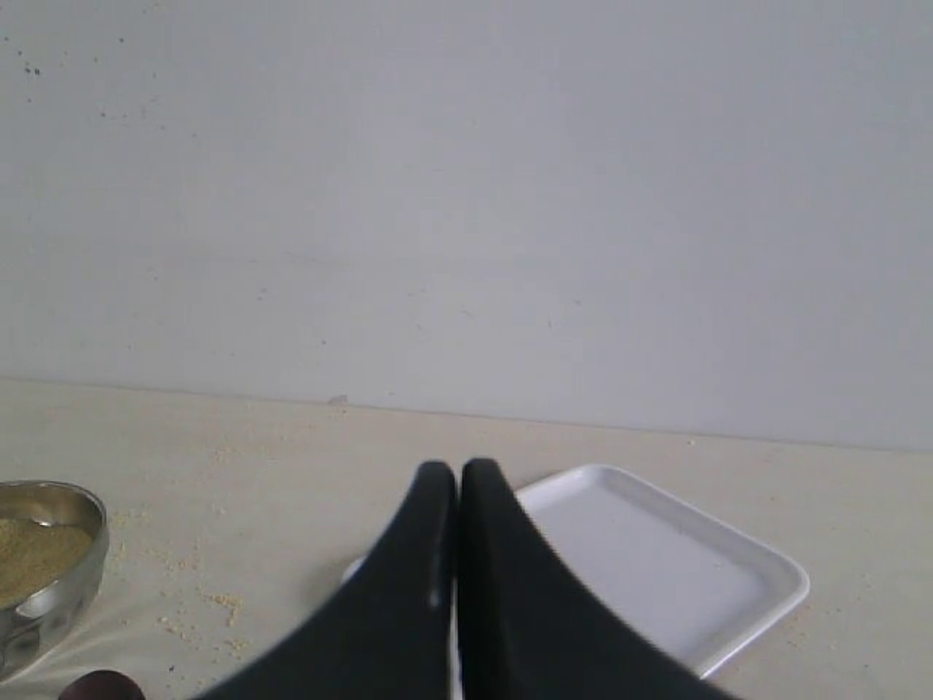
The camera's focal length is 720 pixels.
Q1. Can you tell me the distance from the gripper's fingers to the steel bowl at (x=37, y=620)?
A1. Looks like 349 mm.

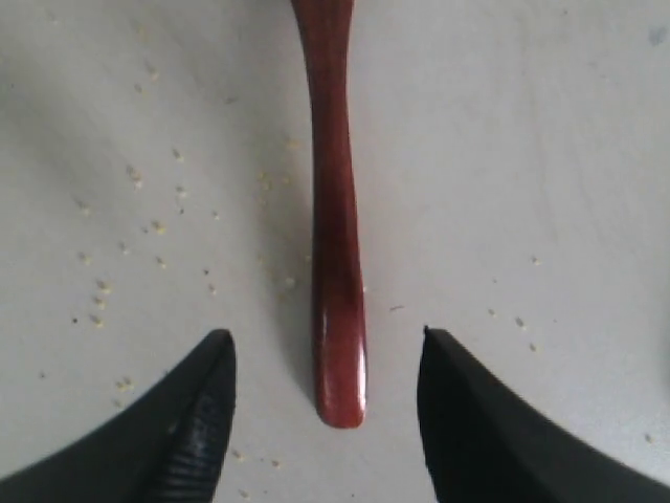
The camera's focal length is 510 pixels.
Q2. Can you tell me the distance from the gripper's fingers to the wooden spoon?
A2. Looks like 79 mm.

